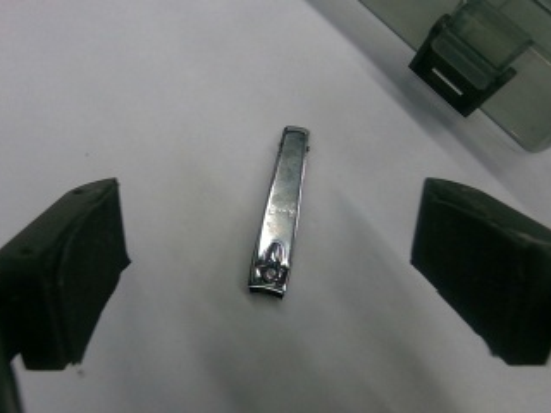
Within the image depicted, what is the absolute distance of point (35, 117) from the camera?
0.128 metres

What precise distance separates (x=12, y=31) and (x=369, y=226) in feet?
0.503

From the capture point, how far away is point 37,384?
0.107 meters

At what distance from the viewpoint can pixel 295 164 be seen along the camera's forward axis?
125 mm

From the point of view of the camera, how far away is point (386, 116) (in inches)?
5.31

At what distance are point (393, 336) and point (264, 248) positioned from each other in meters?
0.047

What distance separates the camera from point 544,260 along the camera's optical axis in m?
0.068

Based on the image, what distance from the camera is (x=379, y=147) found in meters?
0.132

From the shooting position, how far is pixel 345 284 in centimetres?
12.0

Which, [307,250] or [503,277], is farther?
[307,250]

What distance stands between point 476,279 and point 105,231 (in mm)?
81

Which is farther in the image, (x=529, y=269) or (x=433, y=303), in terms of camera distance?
(x=433, y=303)

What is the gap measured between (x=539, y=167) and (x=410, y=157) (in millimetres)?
43

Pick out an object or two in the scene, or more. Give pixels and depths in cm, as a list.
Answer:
- counter [50, 95]: 13.1 cm
- slim chrome nail clipper [278, 214]: 12.0 cm

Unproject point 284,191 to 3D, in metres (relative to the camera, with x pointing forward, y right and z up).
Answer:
(0.123, 0.003, 0.005)

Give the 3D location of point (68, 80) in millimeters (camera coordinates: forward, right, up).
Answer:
(133, -78, 47)

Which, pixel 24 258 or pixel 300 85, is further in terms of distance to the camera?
pixel 300 85

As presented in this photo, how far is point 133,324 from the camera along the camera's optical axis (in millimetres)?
113
